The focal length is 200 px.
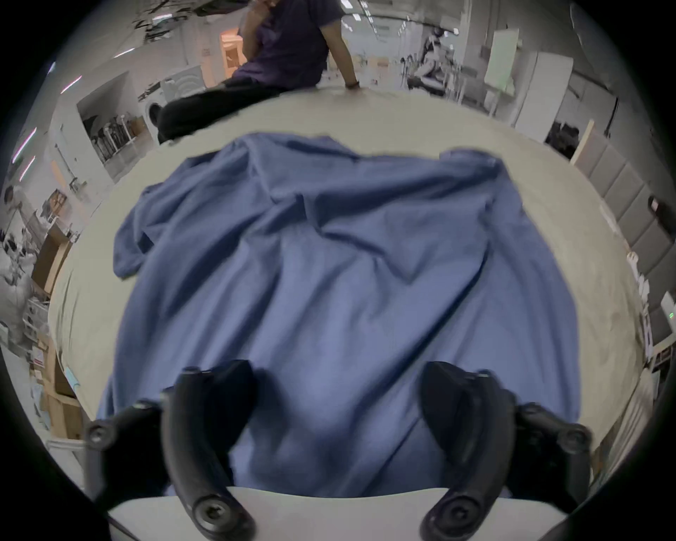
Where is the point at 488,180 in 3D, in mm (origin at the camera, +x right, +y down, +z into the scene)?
(220, -134, 221)

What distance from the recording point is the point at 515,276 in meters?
0.16

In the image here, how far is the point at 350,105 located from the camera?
381 mm

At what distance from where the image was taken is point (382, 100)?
0.41 m

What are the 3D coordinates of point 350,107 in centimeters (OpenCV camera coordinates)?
(2.9, -38.8, 37.1)

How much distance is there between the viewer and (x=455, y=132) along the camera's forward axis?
0.947 feet

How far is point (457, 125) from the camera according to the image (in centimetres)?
31.4

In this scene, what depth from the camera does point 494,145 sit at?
0.27 m

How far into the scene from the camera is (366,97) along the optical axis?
0.44 metres

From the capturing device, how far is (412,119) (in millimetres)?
315

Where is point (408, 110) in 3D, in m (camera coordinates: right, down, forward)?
(0.169, -0.388, 0.360)

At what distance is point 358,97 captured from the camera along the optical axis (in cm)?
43.9
